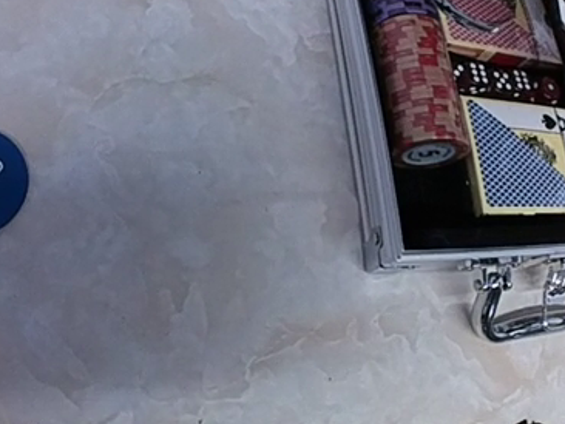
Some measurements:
<question>Please tell me the depth of the surface at [460, 148] as seen from the camera.</question>
<answer>10 in</answer>
<question>Work out how far the surface at [213, 352] is from the surface at [460, 148].</question>
<answer>6 in</answer>
<question>Depth to the surface at [158, 205], please.</question>
<answer>9 in</answer>
<question>From where the camera is, is the surface at [64, 100] the more distant one compared to the surface at [559, 76]?</question>
<answer>no</answer>
